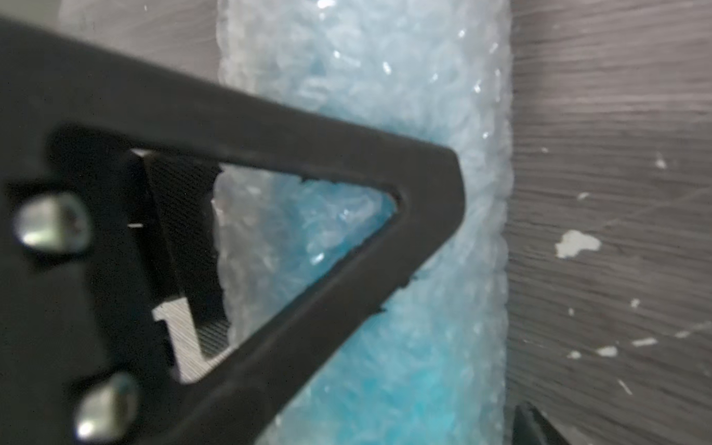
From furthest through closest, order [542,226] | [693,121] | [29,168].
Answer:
[542,226] → [693,121] → [29,168]

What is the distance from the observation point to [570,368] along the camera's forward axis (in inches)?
3.72

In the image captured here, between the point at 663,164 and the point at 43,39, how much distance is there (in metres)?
0.114

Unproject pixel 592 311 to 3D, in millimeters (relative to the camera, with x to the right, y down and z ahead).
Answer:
(65, 23, 89)

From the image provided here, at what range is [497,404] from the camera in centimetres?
9.5

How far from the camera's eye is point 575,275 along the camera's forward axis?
9.2 centimetres

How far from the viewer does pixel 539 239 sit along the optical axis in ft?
0.320

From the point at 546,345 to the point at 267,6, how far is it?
0.363ft

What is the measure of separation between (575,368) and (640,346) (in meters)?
0.018

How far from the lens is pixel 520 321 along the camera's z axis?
103 mm

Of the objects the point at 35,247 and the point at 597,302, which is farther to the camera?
the point at 597,302

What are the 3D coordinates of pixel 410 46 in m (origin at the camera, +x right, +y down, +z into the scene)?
(0.012, -0.035, 0.073)

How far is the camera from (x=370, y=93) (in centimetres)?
7.4

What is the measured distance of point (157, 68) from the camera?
0.165 feet

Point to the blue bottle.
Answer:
[397,390]

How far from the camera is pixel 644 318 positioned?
3.21 inches

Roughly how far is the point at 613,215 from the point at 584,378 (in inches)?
1.71

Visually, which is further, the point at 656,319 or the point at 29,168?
the point at 656,319
